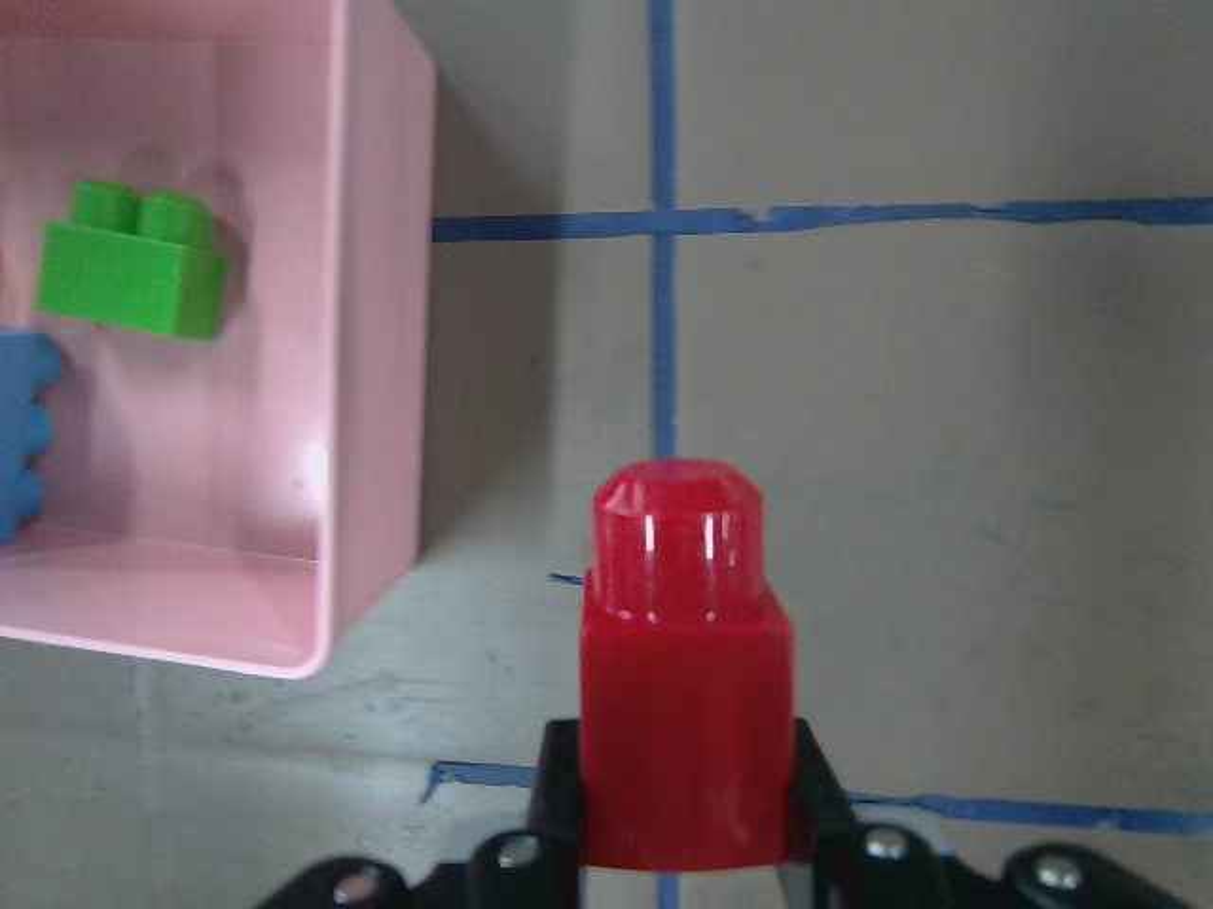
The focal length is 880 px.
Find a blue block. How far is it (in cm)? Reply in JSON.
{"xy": [31, 360], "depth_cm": 38.3}
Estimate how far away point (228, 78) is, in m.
0.374
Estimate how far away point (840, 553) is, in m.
0.359
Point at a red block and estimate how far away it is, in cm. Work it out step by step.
Pixel: (685, 623)
Edges: (582, 664), (793, 664)
Apparent size = 793 - 582 = 211 px
True size ≈ 3.2 cm
Distance = focal length · true size / apparent size = 880 · 3.2 / 211 = 13.3 cm
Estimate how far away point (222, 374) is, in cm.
39.1
